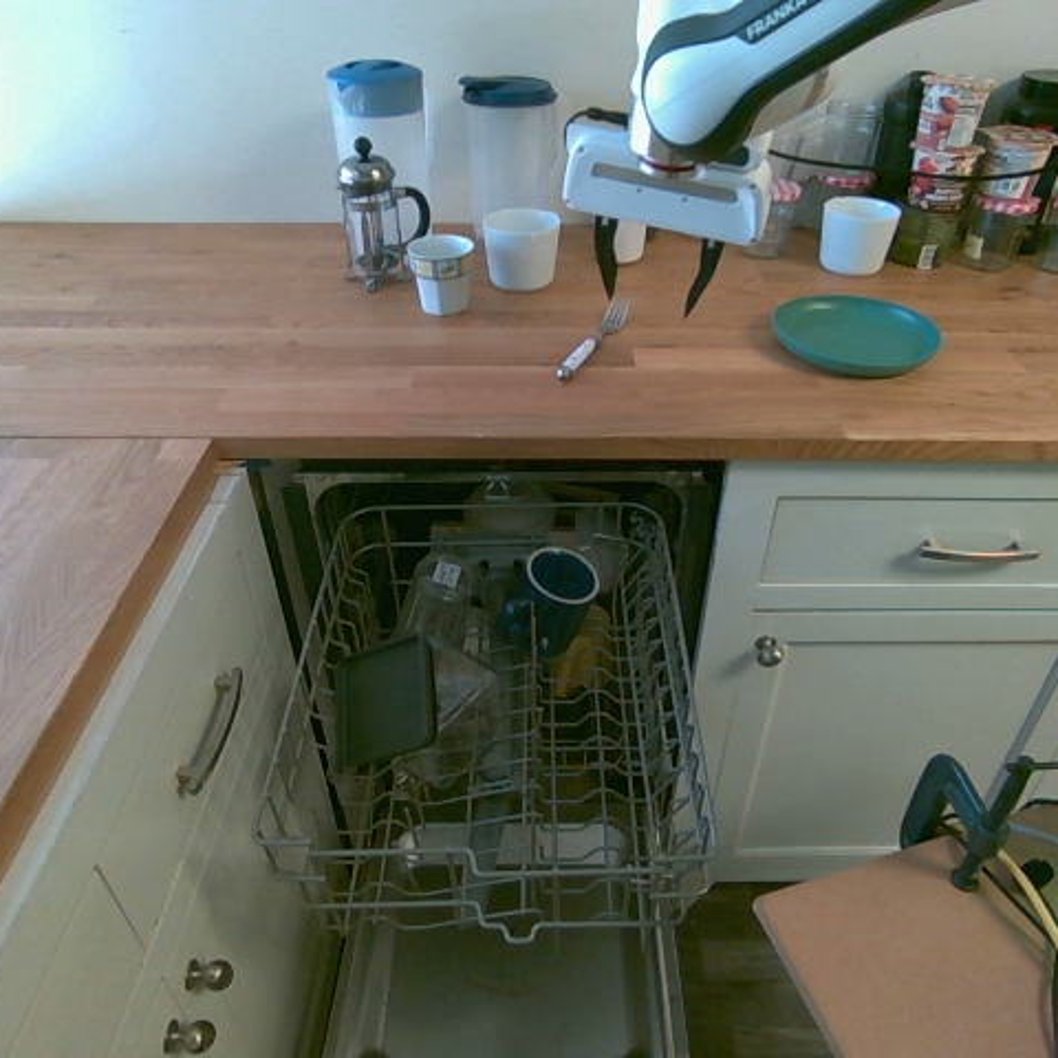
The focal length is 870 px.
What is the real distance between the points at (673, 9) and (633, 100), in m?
0.085
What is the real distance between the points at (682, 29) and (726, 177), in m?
0.188
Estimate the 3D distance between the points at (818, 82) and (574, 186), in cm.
25.7
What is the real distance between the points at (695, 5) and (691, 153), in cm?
13.3
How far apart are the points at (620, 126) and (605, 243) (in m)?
0.117
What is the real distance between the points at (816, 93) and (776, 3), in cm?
13.7
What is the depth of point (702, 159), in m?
0.659
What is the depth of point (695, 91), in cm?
61.5
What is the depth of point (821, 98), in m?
0.692
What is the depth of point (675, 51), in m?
0.615
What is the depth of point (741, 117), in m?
0.616
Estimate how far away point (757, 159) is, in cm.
76.0
